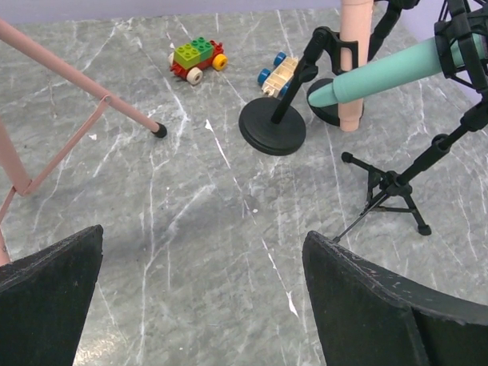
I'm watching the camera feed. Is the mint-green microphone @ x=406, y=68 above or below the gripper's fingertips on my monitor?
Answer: above
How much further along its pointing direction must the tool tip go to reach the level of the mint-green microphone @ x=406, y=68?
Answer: 20.9 cm
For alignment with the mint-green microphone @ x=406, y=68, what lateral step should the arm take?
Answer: 17.9 cm right
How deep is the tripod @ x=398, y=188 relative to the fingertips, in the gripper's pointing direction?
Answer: 21.7 cm
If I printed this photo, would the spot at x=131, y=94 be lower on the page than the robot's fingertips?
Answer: no
